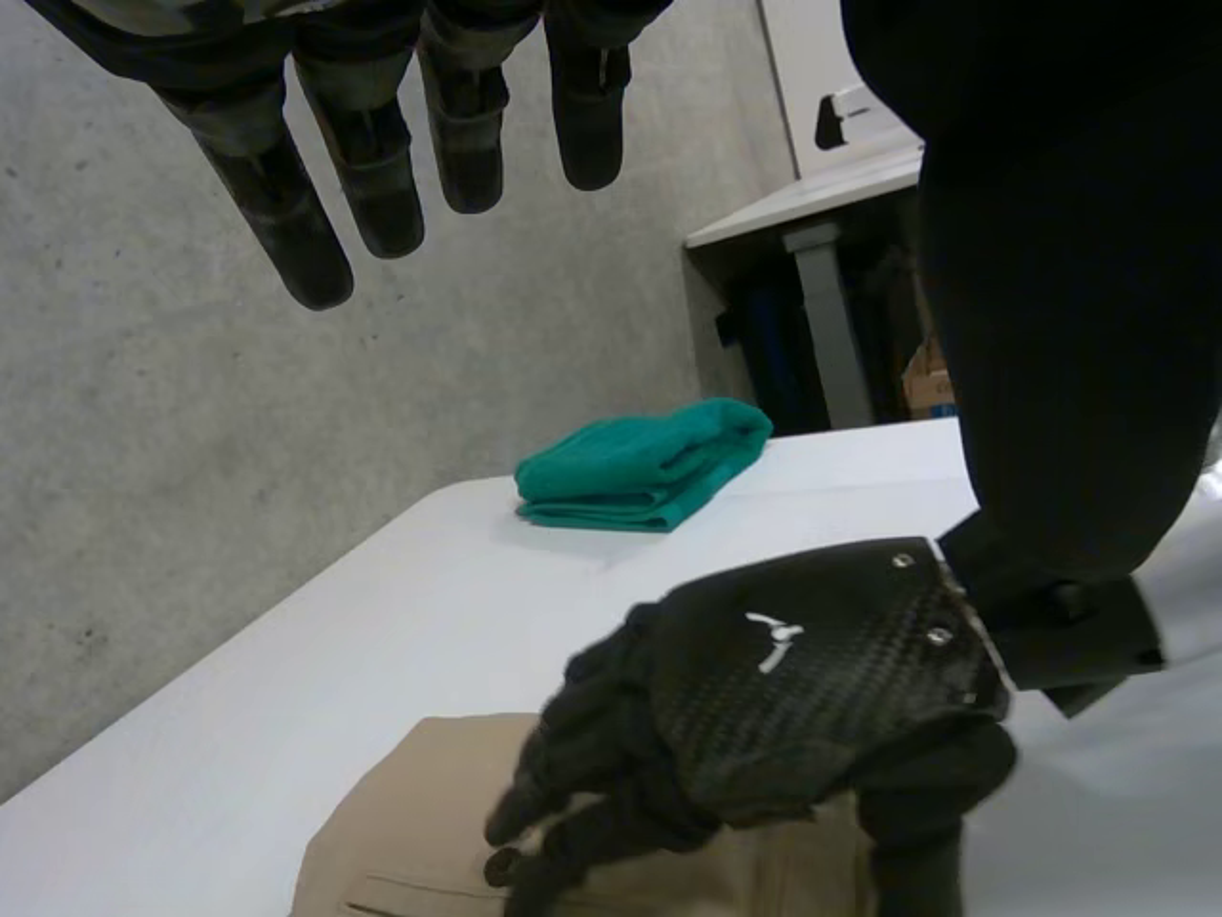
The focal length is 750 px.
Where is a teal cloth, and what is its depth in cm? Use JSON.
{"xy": [625, 472], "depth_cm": 65.2}
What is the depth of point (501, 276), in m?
1.157
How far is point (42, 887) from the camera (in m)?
0.450
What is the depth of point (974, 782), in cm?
19.4
